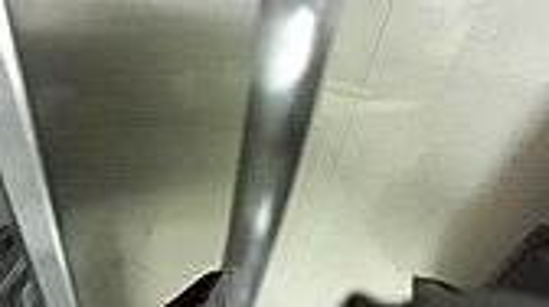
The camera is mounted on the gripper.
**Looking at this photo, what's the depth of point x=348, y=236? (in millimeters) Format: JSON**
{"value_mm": 968}

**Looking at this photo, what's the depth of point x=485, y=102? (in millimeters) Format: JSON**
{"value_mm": 646}

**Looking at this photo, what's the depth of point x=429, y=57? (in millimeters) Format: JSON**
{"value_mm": 682}

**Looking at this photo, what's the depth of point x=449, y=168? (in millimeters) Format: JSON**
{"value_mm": 726}

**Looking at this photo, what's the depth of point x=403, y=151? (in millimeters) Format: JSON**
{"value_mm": 778}

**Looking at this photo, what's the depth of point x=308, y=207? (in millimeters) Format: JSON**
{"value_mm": 984}

